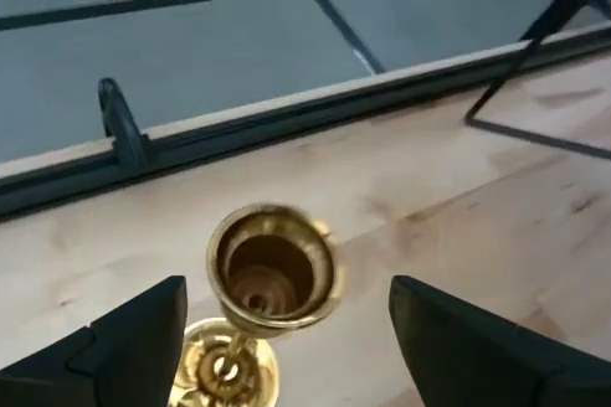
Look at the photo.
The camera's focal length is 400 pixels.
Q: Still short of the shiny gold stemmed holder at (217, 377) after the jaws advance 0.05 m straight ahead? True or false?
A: True.
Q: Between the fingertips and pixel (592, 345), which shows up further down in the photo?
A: Pixel (592, 345).
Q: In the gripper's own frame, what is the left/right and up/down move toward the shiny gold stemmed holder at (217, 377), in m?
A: Left 0.030 m, down 0.097 m.
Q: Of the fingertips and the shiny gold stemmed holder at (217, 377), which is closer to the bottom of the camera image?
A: The shiny gold stemmed holder at (217, 377).
